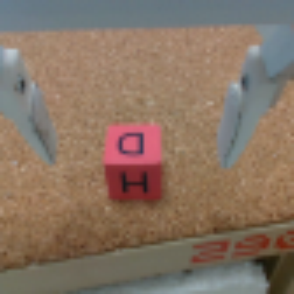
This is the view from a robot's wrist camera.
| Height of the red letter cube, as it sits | 0.035 m |
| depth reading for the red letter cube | 0.224 m |
